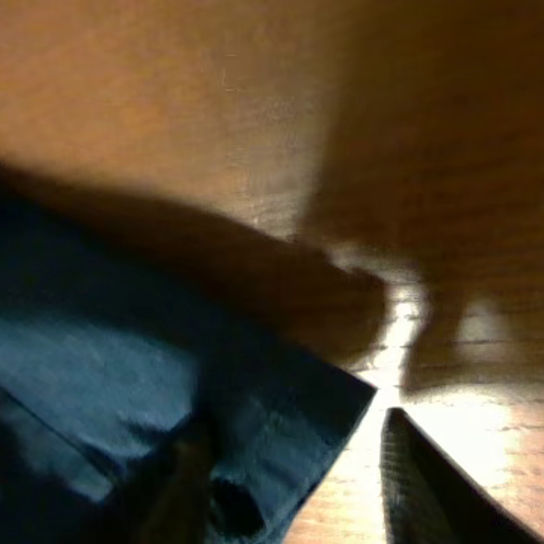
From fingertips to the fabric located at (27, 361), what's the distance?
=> About 7.1 cm.
